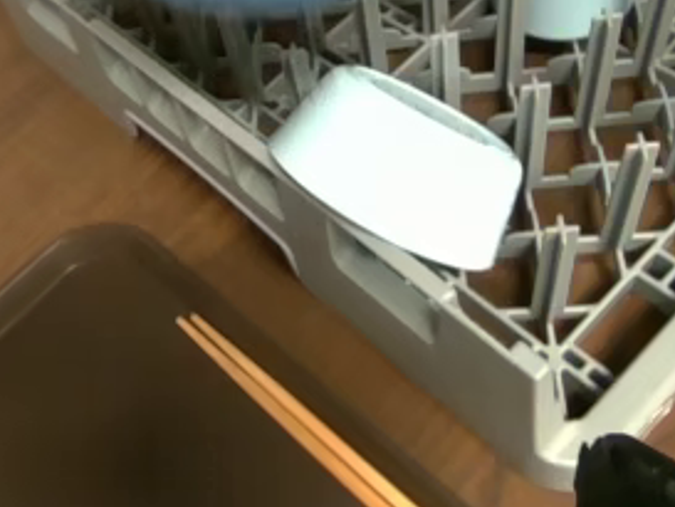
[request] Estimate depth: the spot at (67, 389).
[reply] 42.2 cm
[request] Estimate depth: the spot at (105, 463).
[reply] 40.0 cm
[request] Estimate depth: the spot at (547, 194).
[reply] 44.0 cm
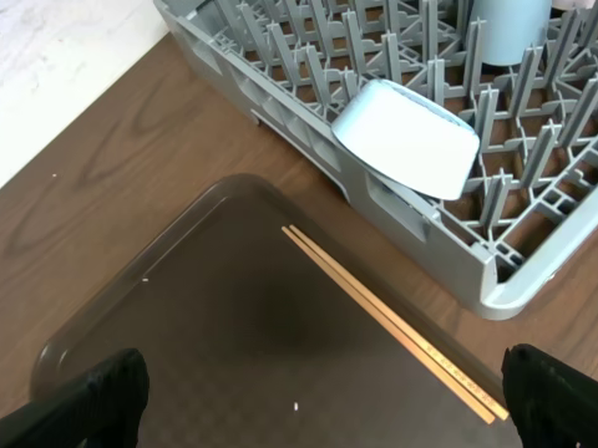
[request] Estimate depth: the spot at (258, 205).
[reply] 41.8 cm
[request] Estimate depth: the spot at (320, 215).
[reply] 39.6 cm
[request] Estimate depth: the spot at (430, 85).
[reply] 34.9 cm
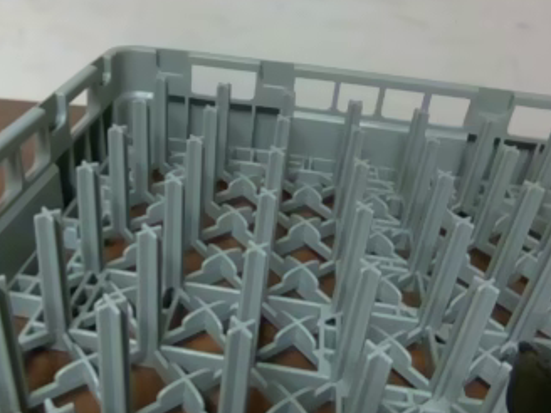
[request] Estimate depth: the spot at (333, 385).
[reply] 29.3 cm
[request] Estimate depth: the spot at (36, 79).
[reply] 58.3 cm
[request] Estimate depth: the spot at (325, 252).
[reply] 39.7 cm
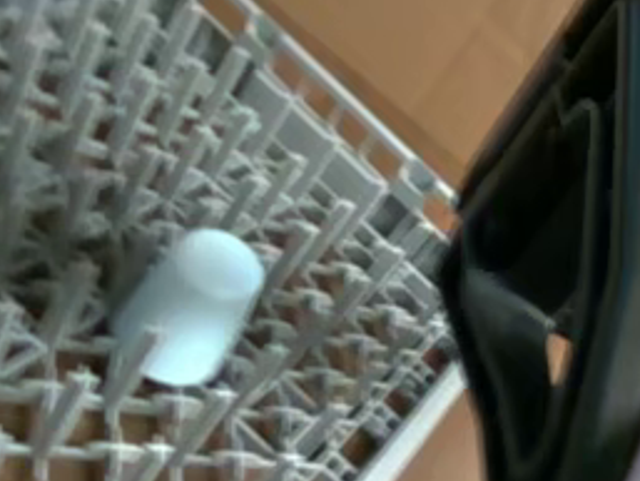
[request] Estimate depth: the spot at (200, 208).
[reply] 68.4 cm
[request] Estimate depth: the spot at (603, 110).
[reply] 10.4 cm
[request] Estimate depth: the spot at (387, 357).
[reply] 66.4 cm
